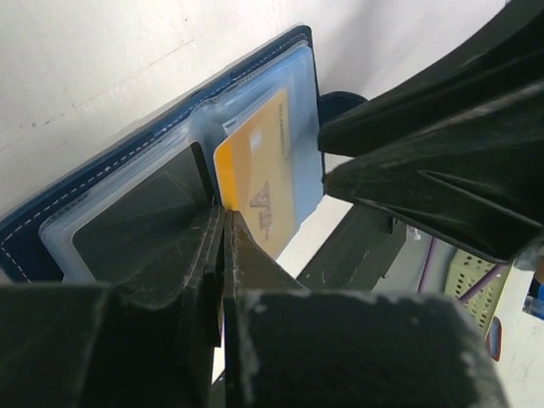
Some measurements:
**Question:** Does pushing the gripper 1 centimetre ahead make its fingertips overshoot the gold credit card at pixel (x=253, y=167)? Answer yes or no.
**Answer:** No

**Question:** To land on the gold credit card at pixel (x=253, y=167), should the dark blue bifold card holder at pixel (x=15, y=245) move up or down on screen?
**Answer:** Up

**Question:** I need the gold credit card at pixel (x=253, y=167) at the dark blue bifold card holder at pixel (x=15, y=245). Do I move it left or right in the picture?
**Answer:** Left

**Question:** Can you tell whether the gold credit card at pixel (x=253, y=167) is farther from the camera or closer to it than the dark blue bifold card holder at pixel (x=15, y=245)?
**Answer:** Farther

